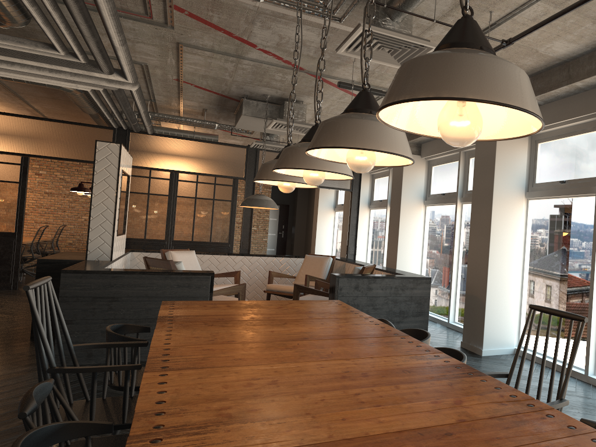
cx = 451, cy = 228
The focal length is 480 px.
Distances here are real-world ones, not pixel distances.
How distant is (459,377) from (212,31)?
4282mm

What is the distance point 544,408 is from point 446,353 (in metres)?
1.07

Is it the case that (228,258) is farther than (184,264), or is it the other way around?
(228,258)

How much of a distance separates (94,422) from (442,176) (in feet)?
22.0

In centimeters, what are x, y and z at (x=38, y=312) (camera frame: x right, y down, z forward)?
(-158, 32, 185)

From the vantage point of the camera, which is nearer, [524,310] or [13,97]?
[524,310]

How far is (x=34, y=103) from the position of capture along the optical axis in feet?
26.4

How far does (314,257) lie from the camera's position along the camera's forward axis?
311 inches

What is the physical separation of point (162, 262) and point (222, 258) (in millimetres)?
2936

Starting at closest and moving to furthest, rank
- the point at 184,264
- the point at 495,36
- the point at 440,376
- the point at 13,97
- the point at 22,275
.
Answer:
the point at 440,376 → the point at 495,36 → the point at 184,264 → the point at 13,97 → the point at 22,275

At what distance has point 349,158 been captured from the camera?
62.8 inches

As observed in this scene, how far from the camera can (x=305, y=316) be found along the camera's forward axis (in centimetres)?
286

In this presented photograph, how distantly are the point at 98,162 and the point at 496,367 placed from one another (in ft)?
15.7

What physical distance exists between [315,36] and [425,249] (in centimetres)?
437

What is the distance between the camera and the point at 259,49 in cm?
492

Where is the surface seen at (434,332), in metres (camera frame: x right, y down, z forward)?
(-0.23, 1.44, 6.71)

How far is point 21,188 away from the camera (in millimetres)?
7996

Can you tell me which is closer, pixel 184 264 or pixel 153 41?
pixel 153 41

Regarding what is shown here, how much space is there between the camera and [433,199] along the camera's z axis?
317 inches

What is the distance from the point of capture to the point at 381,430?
128 centimetres

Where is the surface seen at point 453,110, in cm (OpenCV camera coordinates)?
(0, -25, 101)

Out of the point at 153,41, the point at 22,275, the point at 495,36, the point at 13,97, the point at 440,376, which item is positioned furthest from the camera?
the point at 22,275

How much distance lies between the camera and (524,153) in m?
5.75
